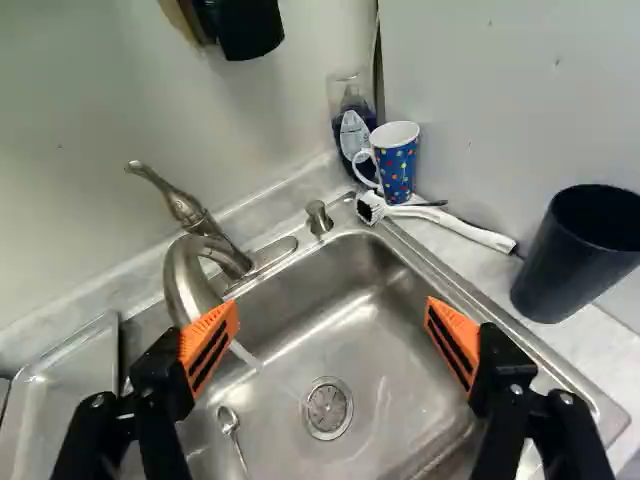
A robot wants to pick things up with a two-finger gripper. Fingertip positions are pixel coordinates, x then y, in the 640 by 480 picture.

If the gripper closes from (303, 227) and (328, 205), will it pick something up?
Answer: Yes

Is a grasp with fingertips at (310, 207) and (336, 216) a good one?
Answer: Yes

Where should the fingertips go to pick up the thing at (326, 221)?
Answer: [[305, 222], [331, 212]]

